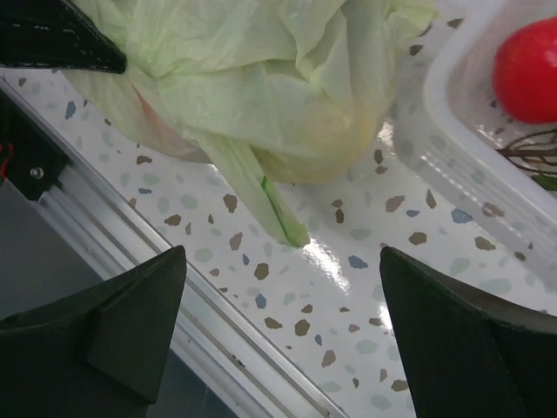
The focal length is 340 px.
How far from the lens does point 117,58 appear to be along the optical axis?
23.2 centimetres

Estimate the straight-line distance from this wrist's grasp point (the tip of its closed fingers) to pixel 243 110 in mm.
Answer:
90

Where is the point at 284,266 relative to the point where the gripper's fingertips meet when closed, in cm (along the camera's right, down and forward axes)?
(0.0, 3.5, 19.8)

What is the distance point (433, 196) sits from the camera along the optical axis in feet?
1.02

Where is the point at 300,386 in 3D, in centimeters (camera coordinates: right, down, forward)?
(1.6, 17.8, 35.2)

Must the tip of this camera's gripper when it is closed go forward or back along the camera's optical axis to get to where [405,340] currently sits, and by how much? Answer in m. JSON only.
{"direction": "back", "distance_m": 0.031}

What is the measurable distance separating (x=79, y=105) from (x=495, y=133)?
42.5 centimetres

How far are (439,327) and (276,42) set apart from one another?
0.16 m

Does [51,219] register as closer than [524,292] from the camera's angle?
No

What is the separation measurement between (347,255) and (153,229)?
210 mm

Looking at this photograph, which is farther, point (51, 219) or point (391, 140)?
point (51, 219)

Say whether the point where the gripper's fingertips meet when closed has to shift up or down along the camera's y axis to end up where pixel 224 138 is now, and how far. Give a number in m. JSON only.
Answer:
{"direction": "up", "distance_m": 0.063}

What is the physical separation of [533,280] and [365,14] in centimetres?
26.9

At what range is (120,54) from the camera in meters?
0.23

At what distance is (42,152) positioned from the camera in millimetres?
382

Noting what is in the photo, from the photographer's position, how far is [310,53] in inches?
7.23

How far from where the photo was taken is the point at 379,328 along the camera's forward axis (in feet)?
1.09

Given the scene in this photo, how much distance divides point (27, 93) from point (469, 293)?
0.49 m

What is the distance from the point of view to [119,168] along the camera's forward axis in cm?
37.7

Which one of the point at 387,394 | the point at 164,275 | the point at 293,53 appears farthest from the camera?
the point at 387,394

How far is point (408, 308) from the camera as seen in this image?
115mm

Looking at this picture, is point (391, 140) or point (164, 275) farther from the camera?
point (391, 140)

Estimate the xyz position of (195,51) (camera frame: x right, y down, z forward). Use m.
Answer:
(-0.050, -0.090, 0.188)

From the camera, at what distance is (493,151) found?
206 mm

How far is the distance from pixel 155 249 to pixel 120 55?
0.21m

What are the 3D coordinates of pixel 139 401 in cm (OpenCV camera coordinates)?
(-4.4, 5.6, 10.2)

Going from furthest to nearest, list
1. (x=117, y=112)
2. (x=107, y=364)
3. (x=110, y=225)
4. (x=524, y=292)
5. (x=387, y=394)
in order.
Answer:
(x=110, y=225), (x=387, y=394), (x=524, y=292), (x=117, y=112), (x=107, y=364)
